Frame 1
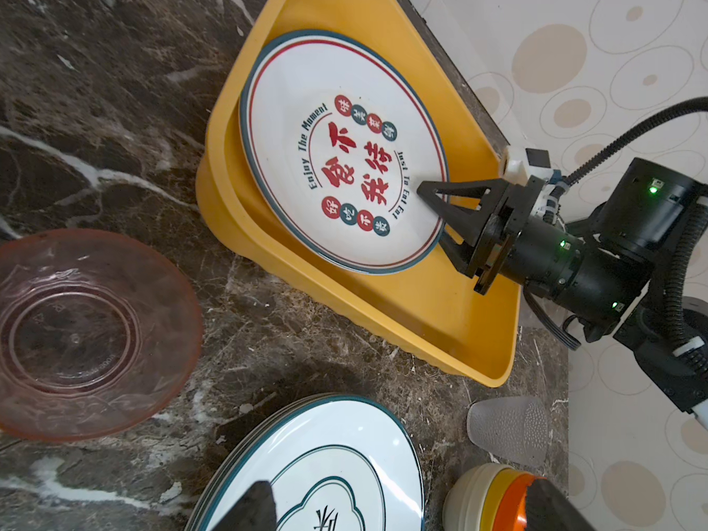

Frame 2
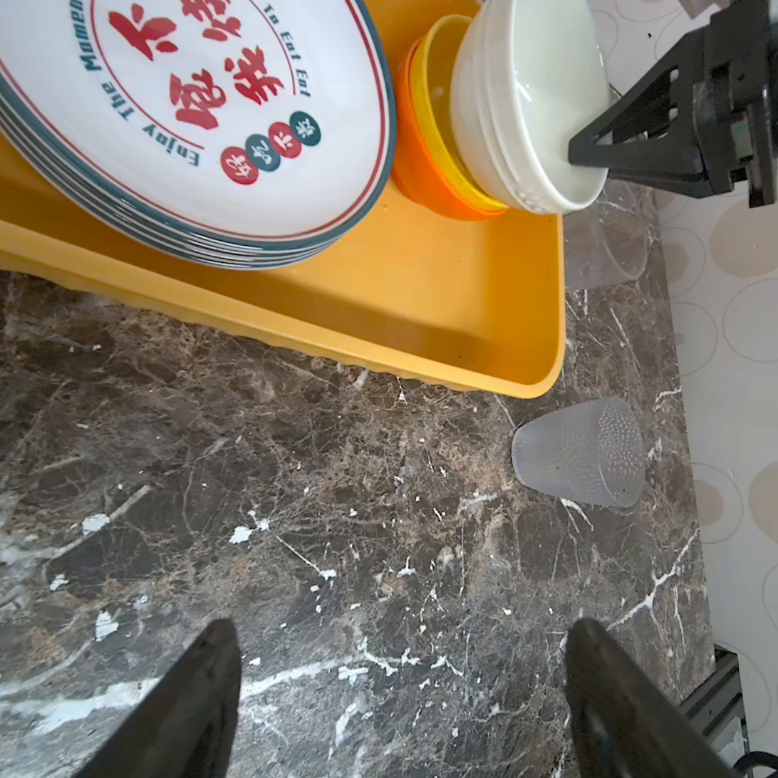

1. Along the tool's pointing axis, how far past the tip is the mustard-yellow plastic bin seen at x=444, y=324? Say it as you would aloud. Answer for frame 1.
Thirty-one centimetres.
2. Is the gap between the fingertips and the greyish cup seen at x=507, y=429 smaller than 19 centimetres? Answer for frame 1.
No.
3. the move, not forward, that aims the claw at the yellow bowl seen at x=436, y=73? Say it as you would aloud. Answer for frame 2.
Right by two centimetres and up by eleven centimetres.
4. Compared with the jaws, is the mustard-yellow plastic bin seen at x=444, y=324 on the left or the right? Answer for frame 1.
Right.
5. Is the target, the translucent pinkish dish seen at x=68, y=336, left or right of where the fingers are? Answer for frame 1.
Left.
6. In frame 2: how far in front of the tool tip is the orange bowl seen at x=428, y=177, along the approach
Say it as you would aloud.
Twenty-five centimetres.
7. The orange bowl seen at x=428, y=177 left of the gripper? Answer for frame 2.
No.
